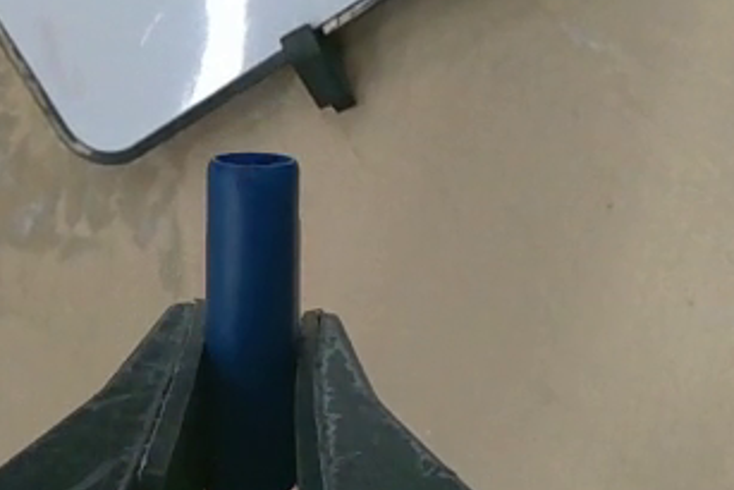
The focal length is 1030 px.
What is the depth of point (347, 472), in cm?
8.7
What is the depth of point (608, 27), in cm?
36.2
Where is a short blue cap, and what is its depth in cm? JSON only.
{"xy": [252, 261], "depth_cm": 12.3}
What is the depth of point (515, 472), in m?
0.341
